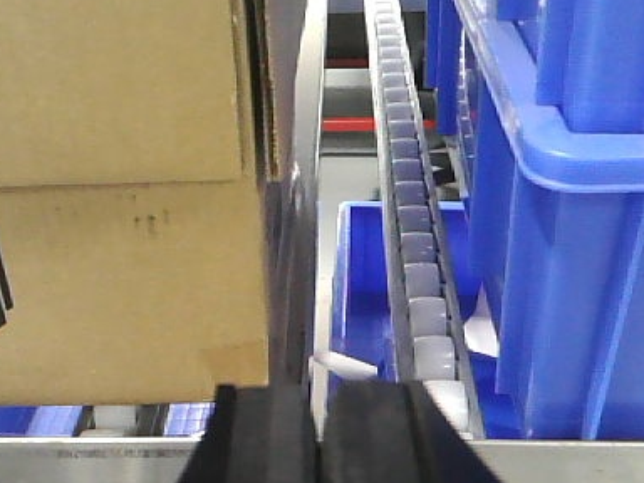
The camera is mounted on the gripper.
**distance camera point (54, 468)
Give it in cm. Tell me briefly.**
From the viewpoint of this photo, point (54, 468) is 40.1 centimetres away.

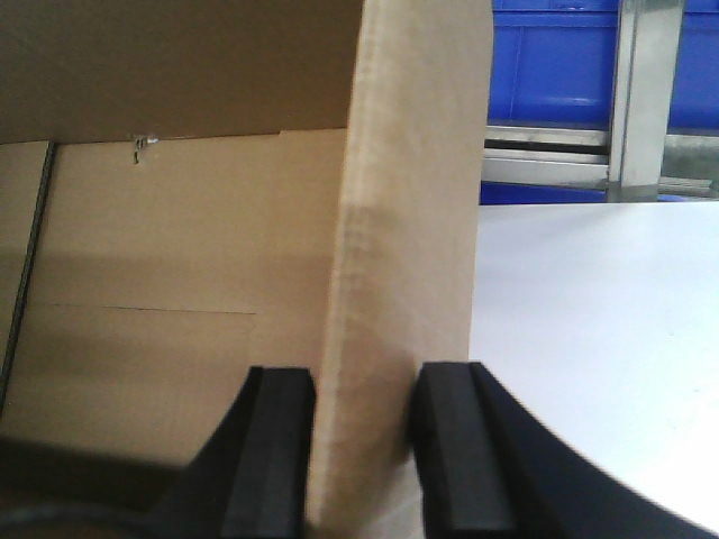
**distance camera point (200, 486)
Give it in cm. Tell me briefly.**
From the viewpoint of this photo, point (200, 486) is 7.6 centimetres away.

